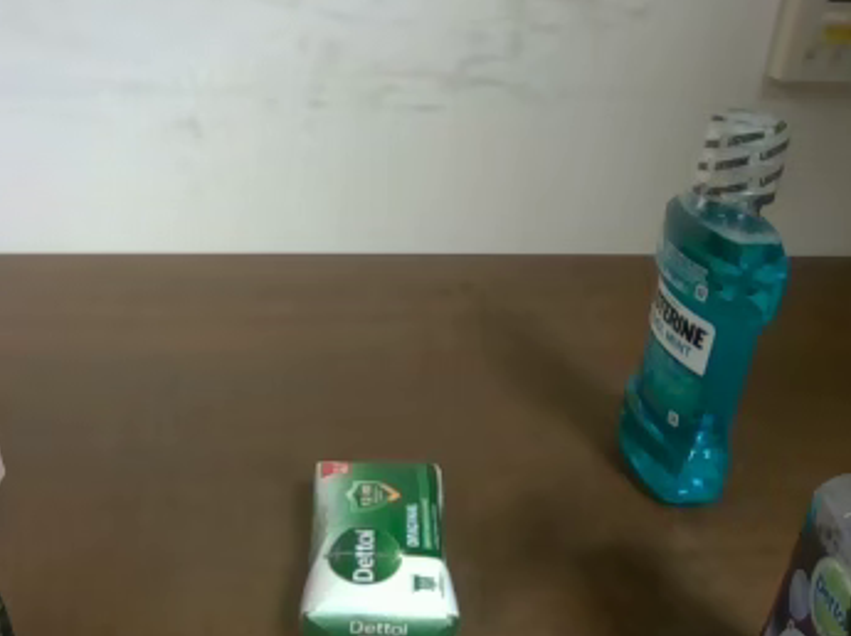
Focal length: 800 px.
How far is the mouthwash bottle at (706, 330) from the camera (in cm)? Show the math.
Actual size ≈ 17.6 cm
Opposite edges: (670, 501), (754, 113)
Size in the image = √((754 − 670)² + (501 − 113)²) = 397 px
Depth = focal length × actual size ÷ size in the image = 800 × 17.6 ÷ 397 = 35.5 cm
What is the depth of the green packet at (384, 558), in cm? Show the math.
Actual size ≈ 4.9 cm
Opposite edges: (312, 558), (442, 558)
Size in the image = 442 − 312 = 130 px
Depth = focal length × actual size ÷ size in the image = 800 × 4.9 ÷ 130 = 30.2 cm
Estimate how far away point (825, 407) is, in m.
0.460
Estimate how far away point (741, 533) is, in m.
0.364
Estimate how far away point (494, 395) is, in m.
0.456
